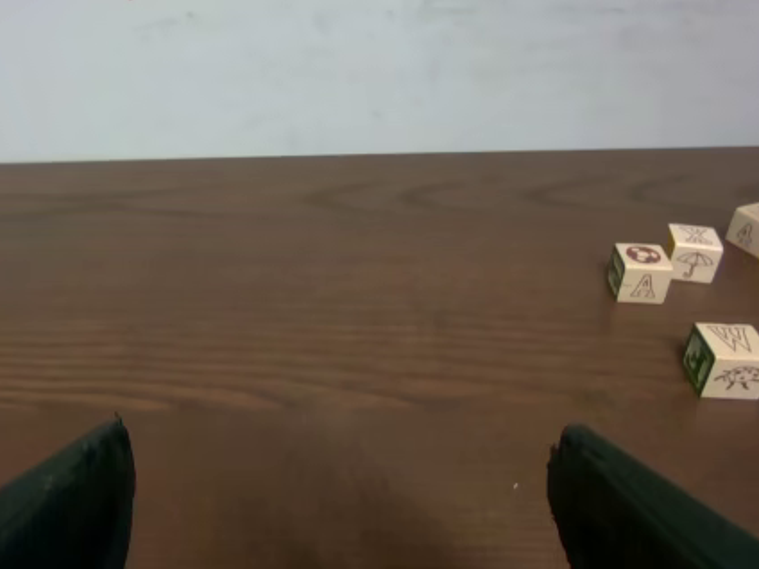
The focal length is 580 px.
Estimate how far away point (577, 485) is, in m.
0.087
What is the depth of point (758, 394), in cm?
31.2
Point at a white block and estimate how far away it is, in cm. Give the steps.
Pixel: (693, 240)
Edges: (696, 226), (696, 281)
Apparent span = 281 − 226 = 55 px
Actual span ≈ 3.9 cm
Distance = focal length × actual span ÷ apparent span = 580 × 3.9 ÷ 55 = 41.1 cm
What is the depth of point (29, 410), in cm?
32.5
